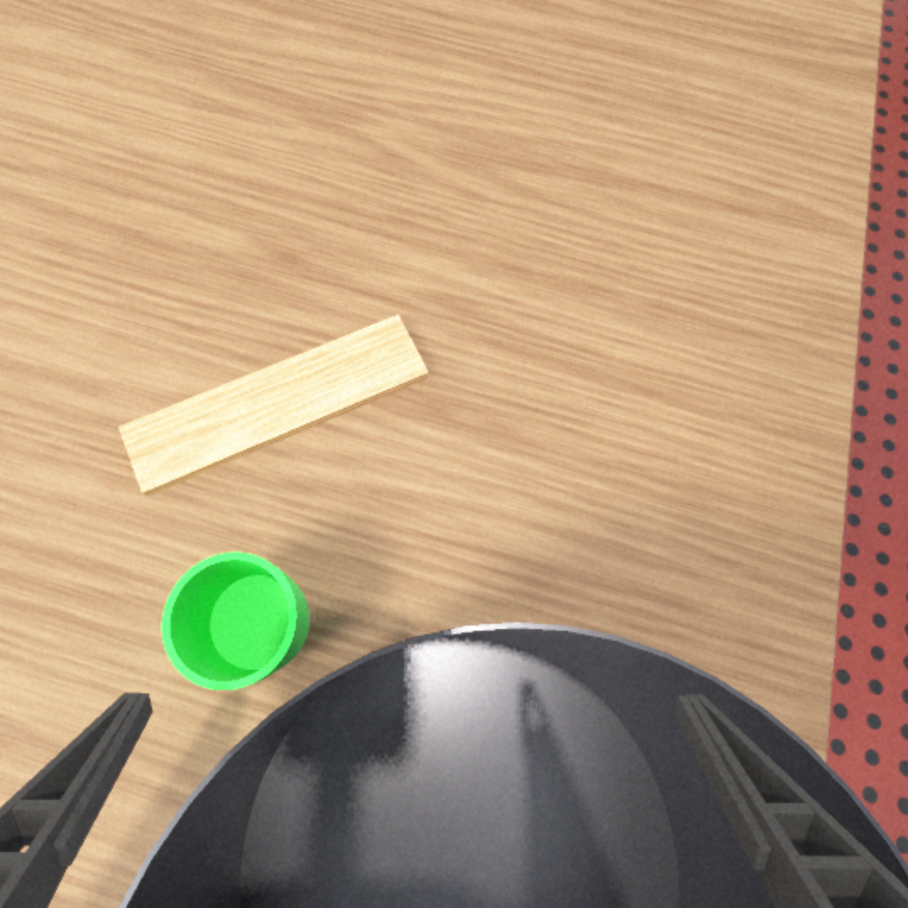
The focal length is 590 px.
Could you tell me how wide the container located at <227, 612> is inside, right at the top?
about 3.9 cm

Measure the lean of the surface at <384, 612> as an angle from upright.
about 90°

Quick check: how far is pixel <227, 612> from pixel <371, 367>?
about 12.0 cm

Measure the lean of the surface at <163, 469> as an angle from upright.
about 90°

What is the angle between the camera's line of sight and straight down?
about 18°

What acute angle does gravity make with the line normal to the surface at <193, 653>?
about 89°

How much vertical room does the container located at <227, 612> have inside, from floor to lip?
about 4.1 cm

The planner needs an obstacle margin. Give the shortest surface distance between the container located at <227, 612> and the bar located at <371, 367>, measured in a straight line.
about 4.7 cm

